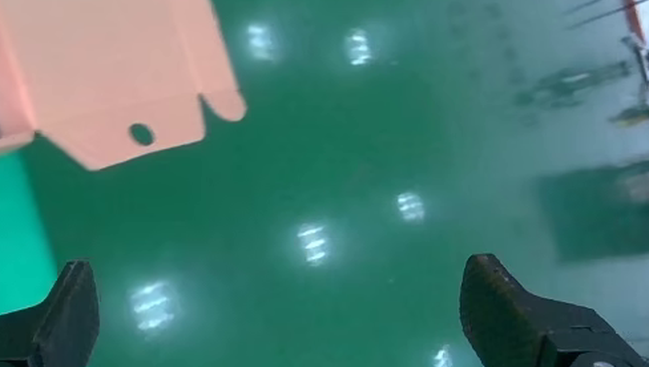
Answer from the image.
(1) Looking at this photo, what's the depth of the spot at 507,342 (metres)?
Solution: 0.13 metres
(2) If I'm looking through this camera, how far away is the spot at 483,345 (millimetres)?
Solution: 141 millimetres
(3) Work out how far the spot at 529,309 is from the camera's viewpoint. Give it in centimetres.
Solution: 13 centimetres
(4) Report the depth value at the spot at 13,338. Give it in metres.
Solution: 0.10 metres
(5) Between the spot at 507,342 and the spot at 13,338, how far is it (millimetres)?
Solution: 103 millimetres
